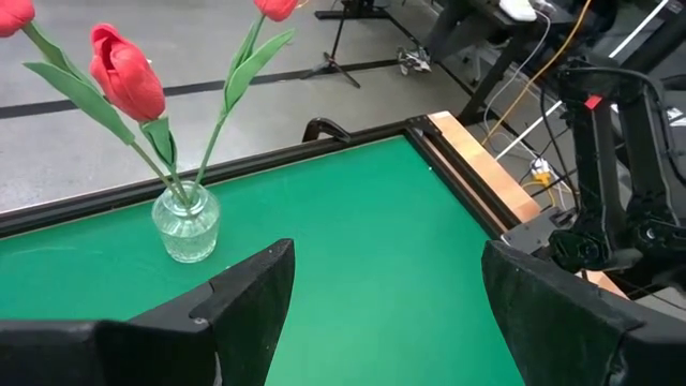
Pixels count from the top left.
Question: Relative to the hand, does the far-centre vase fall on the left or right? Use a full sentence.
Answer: To line up with the far-centre vase, the gripper must shift left.

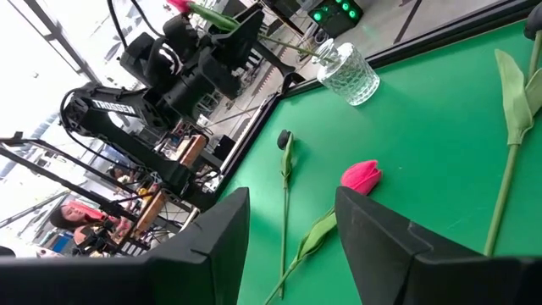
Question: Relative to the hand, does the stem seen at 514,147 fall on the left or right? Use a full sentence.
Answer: To line up with the stem seen at 514,147, the gripper must shift right.

